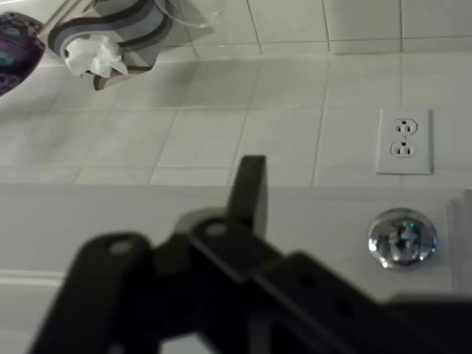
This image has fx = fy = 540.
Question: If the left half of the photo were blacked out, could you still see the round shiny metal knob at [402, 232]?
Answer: yes

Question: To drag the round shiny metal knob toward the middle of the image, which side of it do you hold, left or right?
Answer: left

